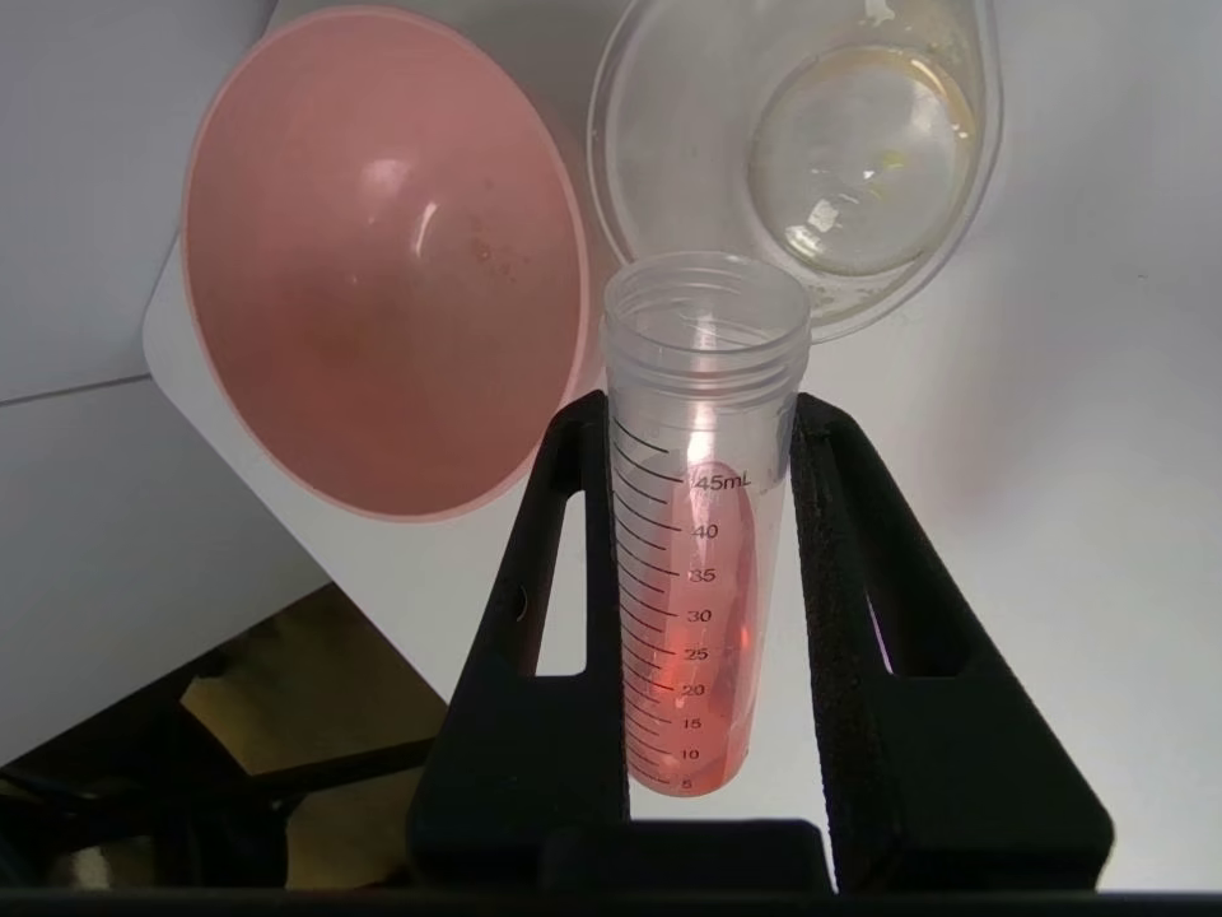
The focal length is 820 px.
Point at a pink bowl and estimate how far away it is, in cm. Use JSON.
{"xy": [387, 252], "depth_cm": 31.2}
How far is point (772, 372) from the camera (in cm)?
11.3
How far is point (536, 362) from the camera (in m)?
0.303
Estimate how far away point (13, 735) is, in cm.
59.0
